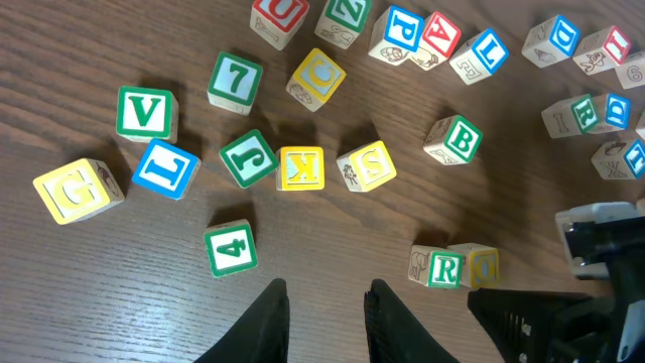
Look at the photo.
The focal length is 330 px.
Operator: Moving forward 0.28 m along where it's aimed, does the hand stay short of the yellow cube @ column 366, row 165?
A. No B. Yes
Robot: A.
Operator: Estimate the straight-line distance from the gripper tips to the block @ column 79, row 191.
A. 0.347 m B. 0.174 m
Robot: B.
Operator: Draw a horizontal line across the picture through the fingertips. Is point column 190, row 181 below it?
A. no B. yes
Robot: A.
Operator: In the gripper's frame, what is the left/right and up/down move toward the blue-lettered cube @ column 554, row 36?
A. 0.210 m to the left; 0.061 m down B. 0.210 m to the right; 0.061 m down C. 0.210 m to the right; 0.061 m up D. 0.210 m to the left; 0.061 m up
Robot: C.
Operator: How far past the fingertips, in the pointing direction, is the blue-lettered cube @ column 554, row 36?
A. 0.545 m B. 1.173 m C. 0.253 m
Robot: C.
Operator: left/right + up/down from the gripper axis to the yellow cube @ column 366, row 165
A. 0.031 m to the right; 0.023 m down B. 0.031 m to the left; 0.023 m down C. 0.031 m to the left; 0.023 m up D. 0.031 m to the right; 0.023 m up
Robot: A.
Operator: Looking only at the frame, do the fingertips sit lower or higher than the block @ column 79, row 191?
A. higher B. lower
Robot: B.
